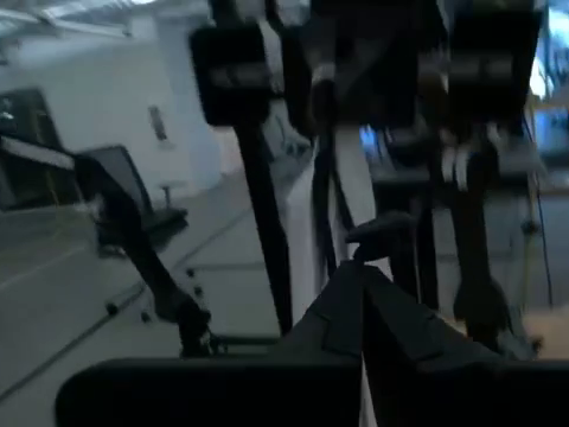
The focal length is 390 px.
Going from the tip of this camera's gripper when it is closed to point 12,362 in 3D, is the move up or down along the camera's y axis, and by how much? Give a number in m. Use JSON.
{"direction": "down", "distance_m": 0.819}

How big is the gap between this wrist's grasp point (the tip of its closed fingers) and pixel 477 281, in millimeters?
597

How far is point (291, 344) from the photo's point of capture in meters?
0.063

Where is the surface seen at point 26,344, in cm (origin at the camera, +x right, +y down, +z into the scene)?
(-154.4, 79.1, 246.5)

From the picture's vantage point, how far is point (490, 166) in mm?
513

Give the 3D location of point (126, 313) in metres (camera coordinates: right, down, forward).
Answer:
(-1.030, 0.659, 2.631)

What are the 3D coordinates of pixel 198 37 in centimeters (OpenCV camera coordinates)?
(-4.9, -10.3, 23.0)

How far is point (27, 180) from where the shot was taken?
16.308 feet

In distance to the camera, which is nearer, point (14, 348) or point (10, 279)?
point (14, 348)

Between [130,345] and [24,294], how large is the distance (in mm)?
1528

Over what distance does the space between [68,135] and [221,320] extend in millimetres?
3700

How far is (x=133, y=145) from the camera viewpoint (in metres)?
4.868

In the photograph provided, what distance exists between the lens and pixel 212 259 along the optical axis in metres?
3.140

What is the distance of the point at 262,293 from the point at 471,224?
2.008 metres

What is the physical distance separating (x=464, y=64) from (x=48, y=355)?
2.691m

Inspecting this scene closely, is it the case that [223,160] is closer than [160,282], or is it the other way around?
[160,282]

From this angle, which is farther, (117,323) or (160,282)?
(117,323)

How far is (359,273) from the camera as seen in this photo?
97 millimetres

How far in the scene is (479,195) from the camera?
53.4cm

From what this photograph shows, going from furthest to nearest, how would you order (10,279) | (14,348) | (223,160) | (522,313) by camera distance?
(223,160), (10,279), (14,348), (522,313)

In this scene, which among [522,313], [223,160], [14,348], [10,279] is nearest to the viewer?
[522,313]

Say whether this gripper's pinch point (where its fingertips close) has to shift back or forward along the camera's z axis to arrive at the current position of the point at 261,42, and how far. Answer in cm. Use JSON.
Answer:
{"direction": "forward", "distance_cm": 12.1}

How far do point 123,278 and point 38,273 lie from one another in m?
1.016

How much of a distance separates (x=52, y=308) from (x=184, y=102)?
2.817 meters

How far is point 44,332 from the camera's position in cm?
256.9

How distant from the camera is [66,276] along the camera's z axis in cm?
341.8

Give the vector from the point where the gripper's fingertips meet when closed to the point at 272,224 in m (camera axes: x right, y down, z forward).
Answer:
(-0.042, 0.001, 0.579)
